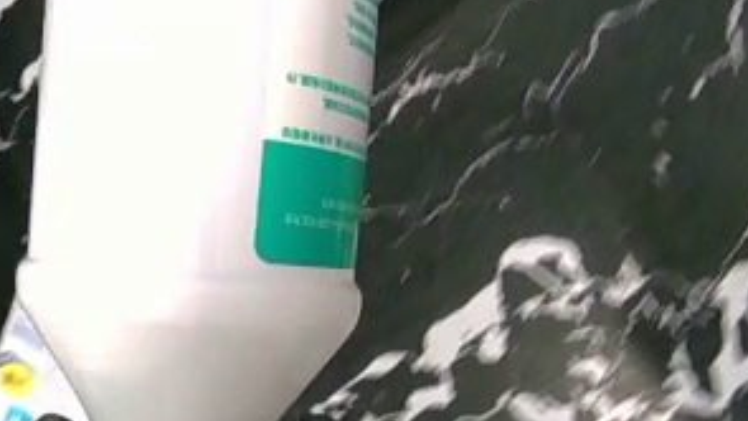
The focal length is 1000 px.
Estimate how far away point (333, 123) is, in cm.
12.1
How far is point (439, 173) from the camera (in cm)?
26.1
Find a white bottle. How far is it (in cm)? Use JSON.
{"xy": [188, 290], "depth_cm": 11.6}
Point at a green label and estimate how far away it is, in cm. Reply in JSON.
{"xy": [313, 183], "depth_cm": 12.0}
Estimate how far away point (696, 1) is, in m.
0.220
